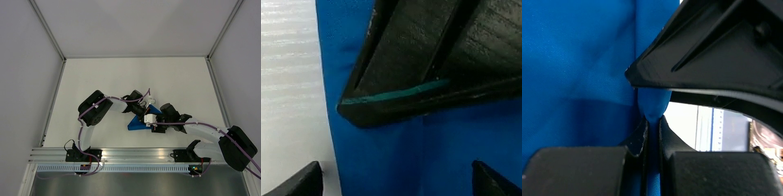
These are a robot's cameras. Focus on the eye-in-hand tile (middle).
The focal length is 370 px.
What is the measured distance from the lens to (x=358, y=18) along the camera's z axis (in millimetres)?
146

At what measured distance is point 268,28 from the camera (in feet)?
0.469

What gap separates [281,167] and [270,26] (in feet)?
0.186

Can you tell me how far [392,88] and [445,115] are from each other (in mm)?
46

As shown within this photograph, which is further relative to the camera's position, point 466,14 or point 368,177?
point 368,177

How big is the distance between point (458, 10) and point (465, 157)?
8.5 cm

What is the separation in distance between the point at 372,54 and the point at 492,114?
70mm

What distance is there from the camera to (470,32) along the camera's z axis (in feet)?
0.349

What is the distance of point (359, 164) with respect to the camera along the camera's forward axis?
153 millimetres

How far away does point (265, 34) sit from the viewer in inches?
5.63

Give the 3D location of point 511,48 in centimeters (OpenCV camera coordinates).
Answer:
(3.3, -1.3, 10.2)

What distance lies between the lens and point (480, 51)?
0.107 m

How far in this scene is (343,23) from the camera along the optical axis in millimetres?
146

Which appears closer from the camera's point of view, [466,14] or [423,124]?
[466,14]

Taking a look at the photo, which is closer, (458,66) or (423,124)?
(458,66)

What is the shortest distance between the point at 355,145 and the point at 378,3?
0.206 feet

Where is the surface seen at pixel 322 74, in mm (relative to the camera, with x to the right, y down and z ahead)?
(-28, -9, 150)

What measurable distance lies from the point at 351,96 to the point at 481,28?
0.052 metres

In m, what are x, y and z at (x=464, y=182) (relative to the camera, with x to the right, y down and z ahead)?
(0.034, 0.039, 0.169)

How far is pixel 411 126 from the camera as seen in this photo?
155 mm

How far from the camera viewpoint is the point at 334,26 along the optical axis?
146 millimetres
